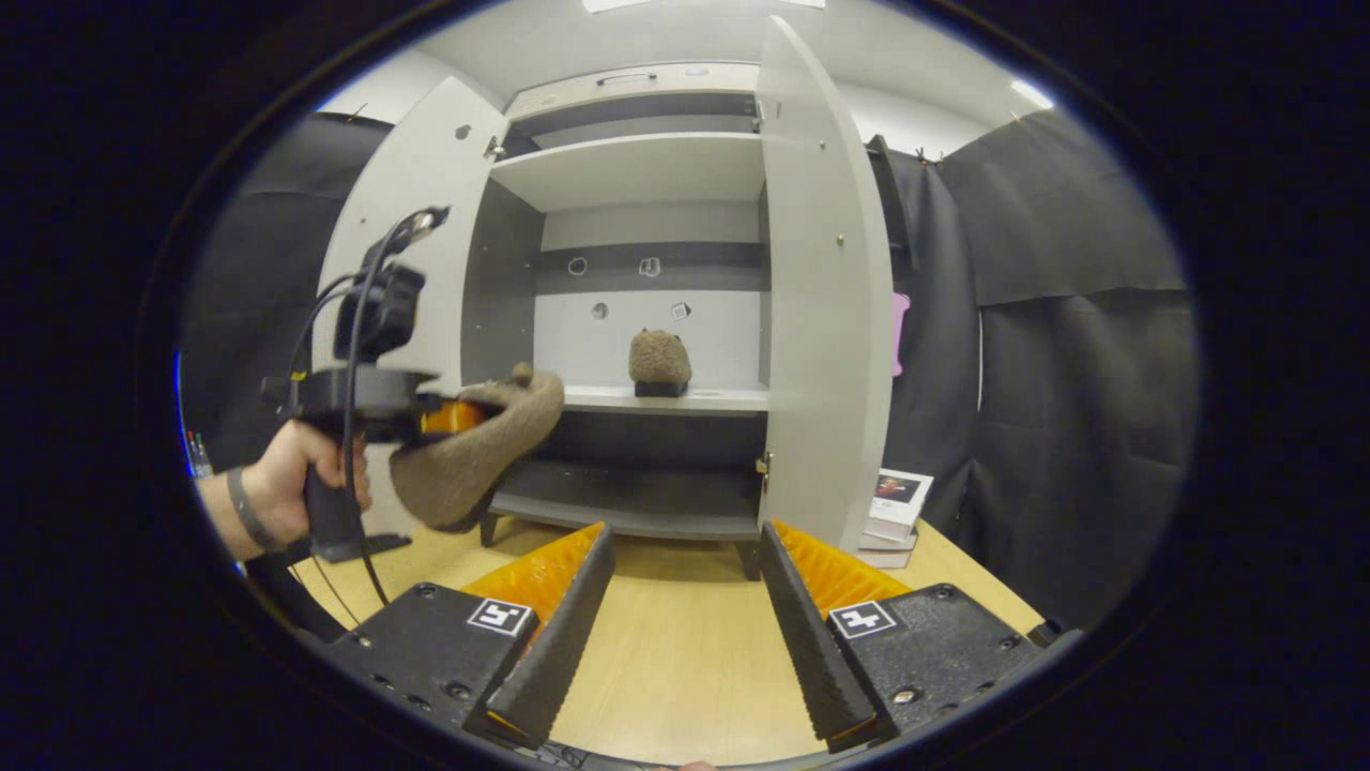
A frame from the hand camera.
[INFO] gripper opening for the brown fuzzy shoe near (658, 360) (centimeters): 6.8
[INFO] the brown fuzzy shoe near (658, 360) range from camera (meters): 0.382
